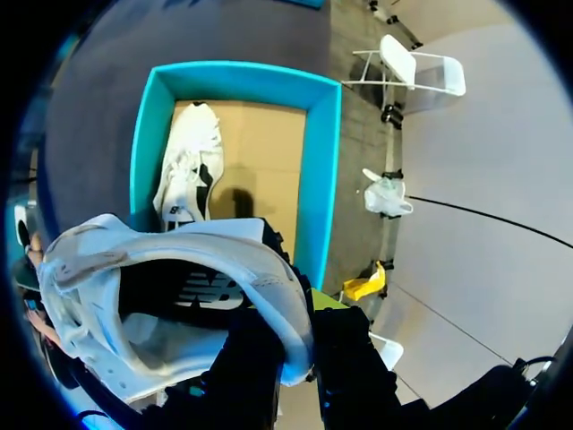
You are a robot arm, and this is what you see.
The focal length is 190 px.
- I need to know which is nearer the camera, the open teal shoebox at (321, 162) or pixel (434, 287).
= open teal shoebox at (321, 162)
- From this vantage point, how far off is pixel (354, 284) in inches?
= 59.2
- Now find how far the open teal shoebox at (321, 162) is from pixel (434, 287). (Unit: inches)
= 55.1
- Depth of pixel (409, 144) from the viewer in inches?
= 48.7
